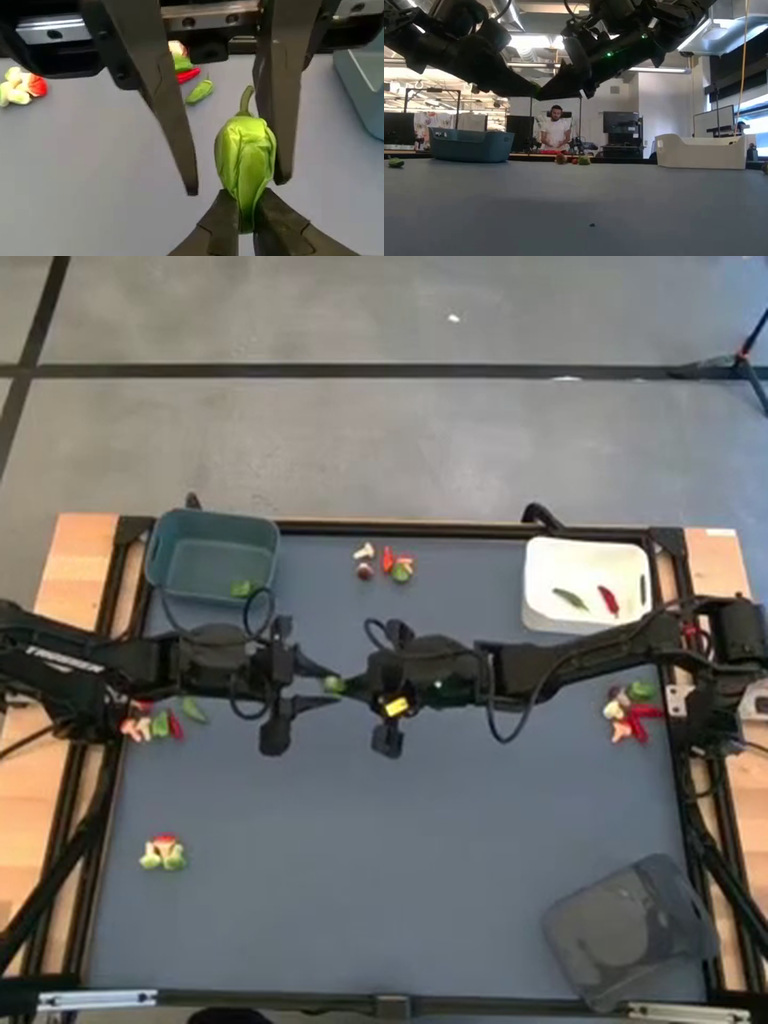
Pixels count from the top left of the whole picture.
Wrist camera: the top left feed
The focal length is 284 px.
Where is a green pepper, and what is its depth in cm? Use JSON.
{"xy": [245, 163], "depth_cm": 9.5}
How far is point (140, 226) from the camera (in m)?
0.239
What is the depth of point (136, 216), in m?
0.246
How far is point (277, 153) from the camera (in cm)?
11.5
